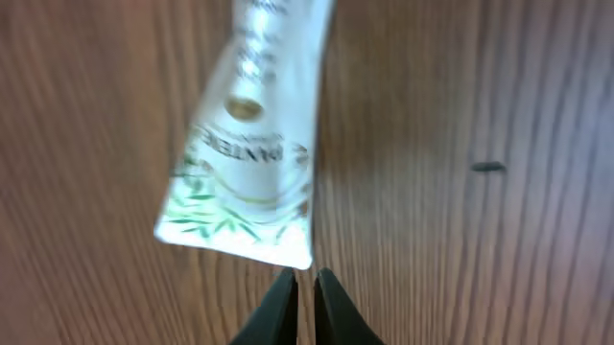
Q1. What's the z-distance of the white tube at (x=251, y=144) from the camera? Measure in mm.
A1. About 124mm

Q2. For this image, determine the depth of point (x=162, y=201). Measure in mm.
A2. About 181mm

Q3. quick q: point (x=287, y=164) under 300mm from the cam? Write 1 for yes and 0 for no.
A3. 1

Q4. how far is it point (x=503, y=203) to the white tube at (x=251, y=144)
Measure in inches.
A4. About 4.9in

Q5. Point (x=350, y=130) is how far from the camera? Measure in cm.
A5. About 15.1cm

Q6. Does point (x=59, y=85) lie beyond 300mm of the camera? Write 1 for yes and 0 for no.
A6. 0

